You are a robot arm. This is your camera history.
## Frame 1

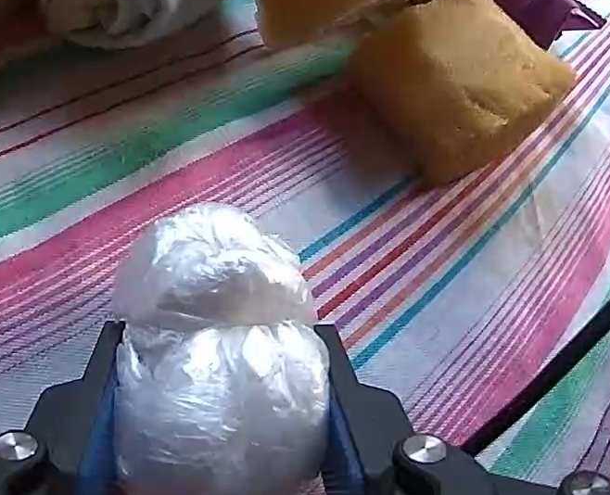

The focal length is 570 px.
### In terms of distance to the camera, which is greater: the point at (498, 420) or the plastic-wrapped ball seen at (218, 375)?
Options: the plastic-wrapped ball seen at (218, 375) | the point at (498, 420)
the point at (498, 420)

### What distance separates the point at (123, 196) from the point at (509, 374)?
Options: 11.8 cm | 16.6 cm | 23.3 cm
11.8 cm

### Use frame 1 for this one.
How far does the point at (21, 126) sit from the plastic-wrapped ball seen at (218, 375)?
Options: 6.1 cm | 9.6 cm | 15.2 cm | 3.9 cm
9.6 cm

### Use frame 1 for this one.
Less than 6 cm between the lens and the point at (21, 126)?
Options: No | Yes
No

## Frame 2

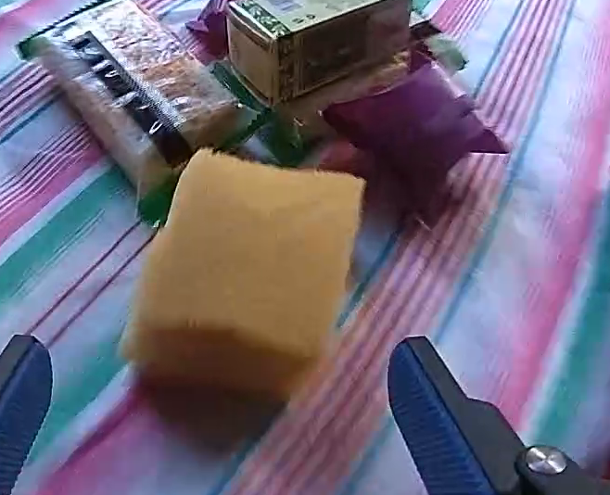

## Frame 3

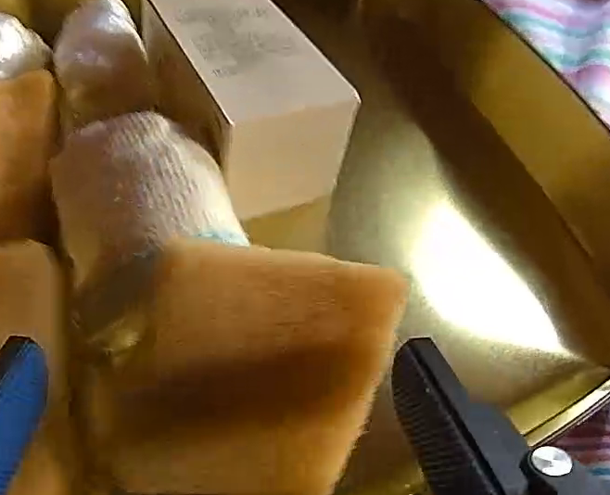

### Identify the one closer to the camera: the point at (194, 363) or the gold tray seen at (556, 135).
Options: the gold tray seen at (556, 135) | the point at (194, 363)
the point at (194, 363)

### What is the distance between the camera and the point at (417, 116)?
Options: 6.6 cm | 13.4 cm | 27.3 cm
27.3 cm

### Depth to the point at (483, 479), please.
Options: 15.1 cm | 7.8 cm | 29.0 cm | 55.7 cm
7.8 cm

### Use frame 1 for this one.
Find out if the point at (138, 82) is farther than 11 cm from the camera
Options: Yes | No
Yes

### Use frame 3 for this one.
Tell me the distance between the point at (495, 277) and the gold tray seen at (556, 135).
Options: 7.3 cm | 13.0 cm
7.3 cm

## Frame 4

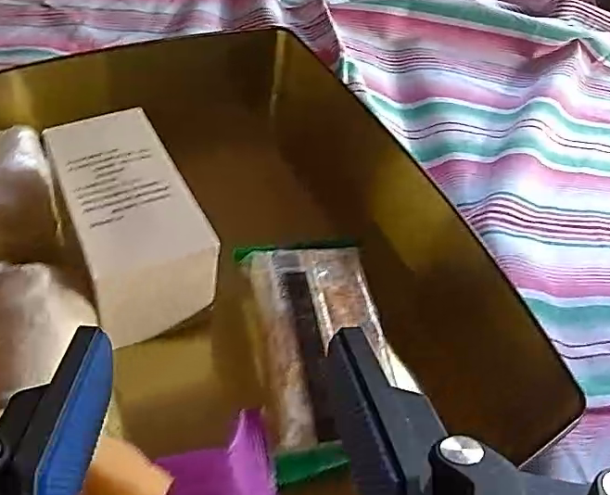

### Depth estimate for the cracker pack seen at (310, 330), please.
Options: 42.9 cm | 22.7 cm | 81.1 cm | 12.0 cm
22.7 cm

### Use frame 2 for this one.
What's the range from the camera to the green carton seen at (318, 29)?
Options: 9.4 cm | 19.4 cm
19.4 cm

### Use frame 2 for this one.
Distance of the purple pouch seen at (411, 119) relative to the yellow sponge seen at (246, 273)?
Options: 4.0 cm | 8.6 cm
8.6 cm

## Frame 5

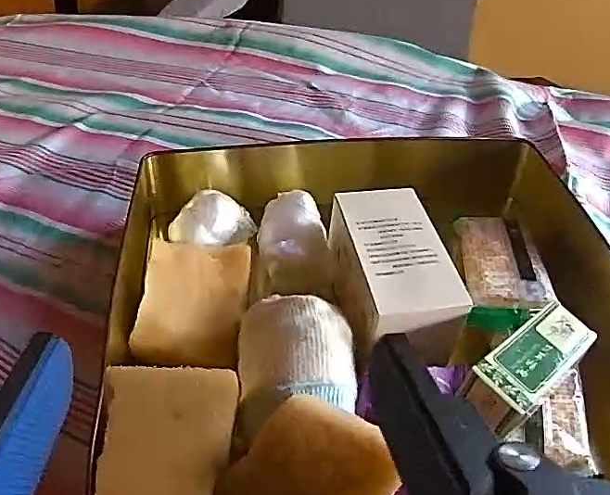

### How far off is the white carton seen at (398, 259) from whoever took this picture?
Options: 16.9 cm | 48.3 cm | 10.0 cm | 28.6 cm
28.6 cm

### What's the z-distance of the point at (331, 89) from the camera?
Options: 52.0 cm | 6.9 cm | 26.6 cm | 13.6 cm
52.0 cm

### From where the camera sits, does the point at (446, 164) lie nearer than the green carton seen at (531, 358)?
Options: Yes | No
No

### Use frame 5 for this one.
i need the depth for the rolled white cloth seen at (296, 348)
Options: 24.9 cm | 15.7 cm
24.9 cm

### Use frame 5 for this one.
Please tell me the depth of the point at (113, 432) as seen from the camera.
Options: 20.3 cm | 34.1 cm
20.3 cm

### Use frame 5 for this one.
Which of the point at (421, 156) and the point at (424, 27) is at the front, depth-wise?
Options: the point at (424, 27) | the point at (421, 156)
the point at (421, 156)

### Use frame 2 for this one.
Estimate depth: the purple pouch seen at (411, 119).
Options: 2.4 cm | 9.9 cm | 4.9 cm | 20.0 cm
20.0 cm

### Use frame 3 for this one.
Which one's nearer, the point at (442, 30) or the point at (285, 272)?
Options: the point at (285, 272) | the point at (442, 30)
the point at (285, 272)

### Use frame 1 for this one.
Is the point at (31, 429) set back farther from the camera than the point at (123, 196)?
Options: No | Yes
No

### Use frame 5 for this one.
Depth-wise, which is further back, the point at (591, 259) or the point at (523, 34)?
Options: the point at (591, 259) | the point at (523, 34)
the point at (523, 34)

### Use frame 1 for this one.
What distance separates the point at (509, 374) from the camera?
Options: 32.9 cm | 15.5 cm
15.5 cm

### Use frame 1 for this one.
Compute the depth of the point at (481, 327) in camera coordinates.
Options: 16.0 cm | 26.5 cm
16.0 cm

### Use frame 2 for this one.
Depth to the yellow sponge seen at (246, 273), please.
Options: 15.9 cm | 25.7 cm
15.9 cm

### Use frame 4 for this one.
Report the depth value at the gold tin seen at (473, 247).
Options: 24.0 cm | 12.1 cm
24.0 cm

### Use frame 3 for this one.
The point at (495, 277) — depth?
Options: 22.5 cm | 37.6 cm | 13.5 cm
22.5 cm

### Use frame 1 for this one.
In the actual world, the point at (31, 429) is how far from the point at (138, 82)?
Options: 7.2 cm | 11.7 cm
11.7 cm

